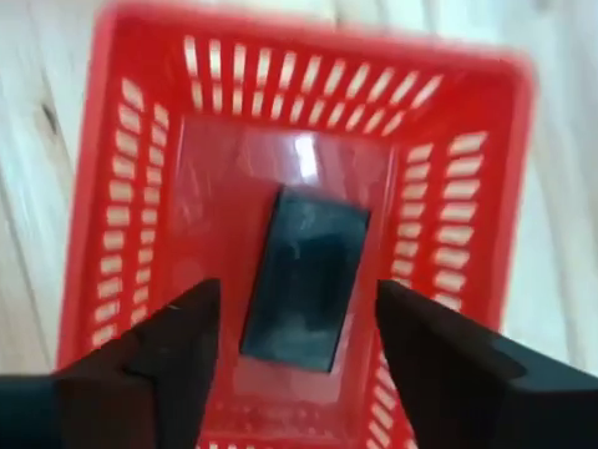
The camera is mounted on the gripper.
> depth check: the black flat rectangle at pixel (304,281) vs pixel (353,59), which is farther
the black flat rectangle at pixel (304,281)
> Pixel (262,429) is it farther from camera than pixel (80,235)?
yes
> I'd like the distance from the camera to pixel (414,100). Give it in cm.
approx. 12.9 cm
> Which one is deeper in the image, pixel (25,262) or pixel (425,35)?
pixel (425,35)
> what depth is pixel (501,116) at
Give it in cm.
approx. 11.6 cm
> Pixel (25,262) is how far from the black flat rectangle at pixel (304,281)? Give it in cm.
approx. 10.8 cm
> What is the true 3D distance from pixel (414,100) to pixel (353,59)? Give it in cm.
approx. 2.9 cm
